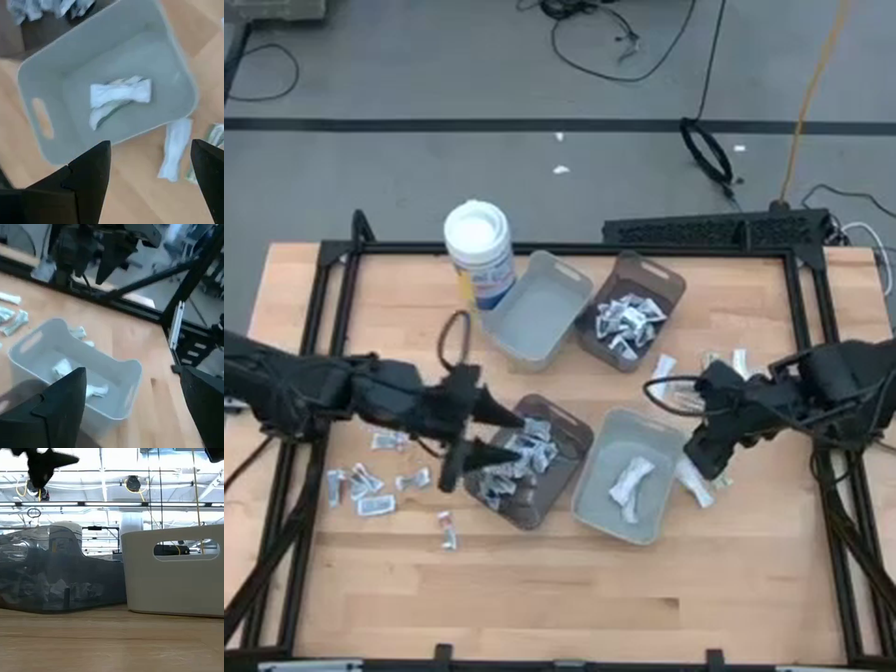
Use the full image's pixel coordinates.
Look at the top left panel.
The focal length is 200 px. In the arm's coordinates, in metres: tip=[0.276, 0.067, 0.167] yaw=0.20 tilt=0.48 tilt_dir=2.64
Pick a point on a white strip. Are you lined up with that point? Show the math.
White strip: at (175, 149)
Going straight down, the gripper lands at: (186, 120)
Offset right in the picture ≈ -0.013 m
Offset up in the picture ≈ -0.038 m
Picture right, in the arm's axes = (cos(yaw), sin(yaw)) = (cos(0.20), sin(0.20)) = (0.980, 0.199)
Picture up, in the arm's axes = (-sin(yaw), cos(yaw)) = (-0.199, 0.980)
Move = offset right × picture right + offset up × picture up = -0.013 × (0.980, 0.199) + (-0.038) × (-0.199, 0.980) = (-0.005, -0.040) m
Goal = tip + move = (0.276, 0.067) + (-0.005, -0.040) = (0.271, 0.027) m
Length of the move = √((-0.005)² + (-0.040)²) = 0.040 m
Lined up (within 0.02 m)? 0.040 ≥ 0.02, so no
